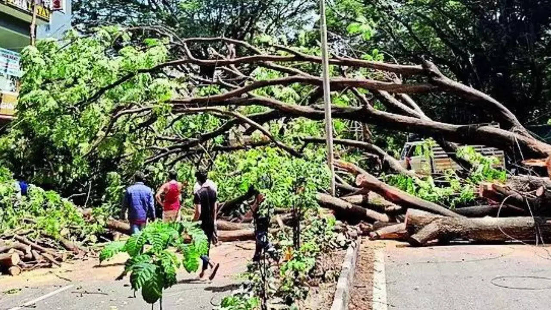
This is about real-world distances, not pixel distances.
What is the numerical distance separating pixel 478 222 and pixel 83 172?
25.7 ft

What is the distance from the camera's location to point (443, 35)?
25359mm

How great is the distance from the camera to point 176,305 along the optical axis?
7.08 metres

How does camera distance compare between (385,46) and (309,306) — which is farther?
(385,46)

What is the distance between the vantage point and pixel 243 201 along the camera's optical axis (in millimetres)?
12883

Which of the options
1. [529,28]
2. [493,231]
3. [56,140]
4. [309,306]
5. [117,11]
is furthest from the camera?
[117,11]

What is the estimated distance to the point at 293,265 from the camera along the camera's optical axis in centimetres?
655

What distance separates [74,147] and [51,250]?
266 cm

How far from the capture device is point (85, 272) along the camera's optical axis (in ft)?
32.4

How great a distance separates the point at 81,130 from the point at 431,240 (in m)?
7.01

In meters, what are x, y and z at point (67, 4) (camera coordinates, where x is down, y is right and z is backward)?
(-6.27, -8.66, -27.12)

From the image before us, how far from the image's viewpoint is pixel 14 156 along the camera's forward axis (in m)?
13.7

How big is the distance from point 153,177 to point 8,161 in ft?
10.4

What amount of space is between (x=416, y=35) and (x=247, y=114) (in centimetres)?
1441

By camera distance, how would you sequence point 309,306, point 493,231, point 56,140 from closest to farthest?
point 309,306 < point 493,231 < point 56,140

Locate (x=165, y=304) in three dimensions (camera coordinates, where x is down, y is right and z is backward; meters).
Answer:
(1.64, -1.21, -7.16)

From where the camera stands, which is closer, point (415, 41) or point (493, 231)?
point (493, 231)

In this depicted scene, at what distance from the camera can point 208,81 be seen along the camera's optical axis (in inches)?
547

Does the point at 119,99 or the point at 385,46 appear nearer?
the point at 119,99

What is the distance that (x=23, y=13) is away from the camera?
76.0 ft

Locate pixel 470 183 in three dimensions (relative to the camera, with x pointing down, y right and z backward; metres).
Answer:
(0.53, 3.64, -12.16)

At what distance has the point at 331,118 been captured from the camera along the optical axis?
1170 cm

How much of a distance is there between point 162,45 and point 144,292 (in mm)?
9566
